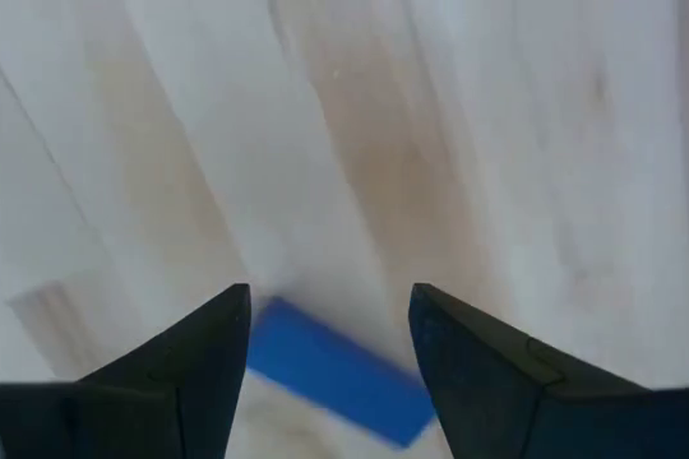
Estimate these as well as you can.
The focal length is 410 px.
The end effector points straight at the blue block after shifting 8 mm right and 52 mm down.
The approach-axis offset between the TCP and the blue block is 33 mm.
